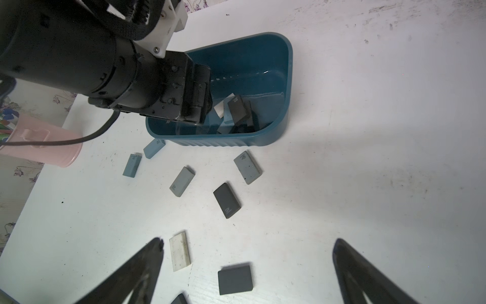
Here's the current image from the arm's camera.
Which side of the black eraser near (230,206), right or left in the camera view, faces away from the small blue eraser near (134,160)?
right
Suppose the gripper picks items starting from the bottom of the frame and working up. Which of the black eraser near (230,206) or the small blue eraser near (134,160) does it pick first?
the black eraser
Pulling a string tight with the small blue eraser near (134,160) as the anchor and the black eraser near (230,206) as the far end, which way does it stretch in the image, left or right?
right
